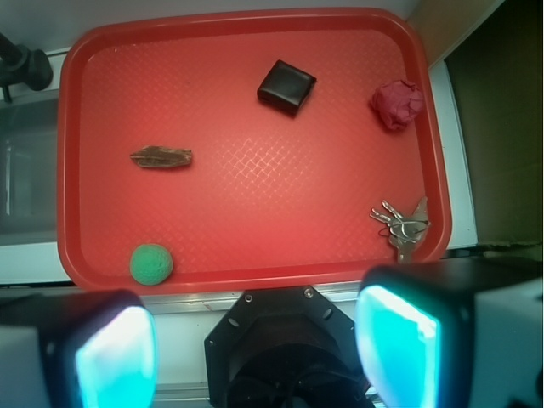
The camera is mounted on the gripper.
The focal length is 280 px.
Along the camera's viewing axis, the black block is twenty-nine centimetres out.
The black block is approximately five centimetres in width.
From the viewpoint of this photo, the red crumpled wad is twenty-eight centimetres away.
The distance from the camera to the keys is twenty-nine centimetres.
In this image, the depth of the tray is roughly thirty-one centimetres.
